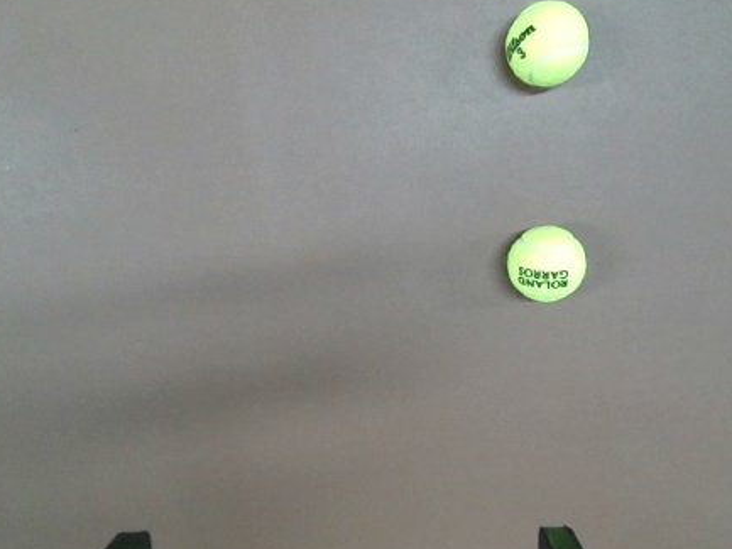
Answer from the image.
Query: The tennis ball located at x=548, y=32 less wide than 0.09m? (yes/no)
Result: yes
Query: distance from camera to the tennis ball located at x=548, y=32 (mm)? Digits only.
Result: 521
